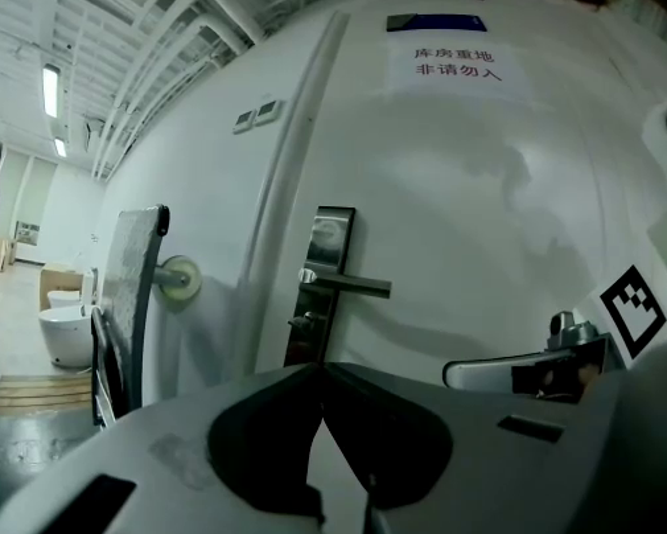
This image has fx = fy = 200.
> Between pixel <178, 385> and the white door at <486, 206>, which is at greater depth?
Pixel <178, 385>, it's more distant.
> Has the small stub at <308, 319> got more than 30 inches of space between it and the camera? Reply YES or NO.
NO
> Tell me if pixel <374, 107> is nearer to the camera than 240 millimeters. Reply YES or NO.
NO
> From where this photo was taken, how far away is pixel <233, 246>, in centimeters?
Close to 46.6 centimeters.
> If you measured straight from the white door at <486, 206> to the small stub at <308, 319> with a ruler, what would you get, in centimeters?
I'd say 32.7 centimeters.
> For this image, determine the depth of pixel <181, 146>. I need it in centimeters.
It's roughly 77.4 centimeters from the lens.
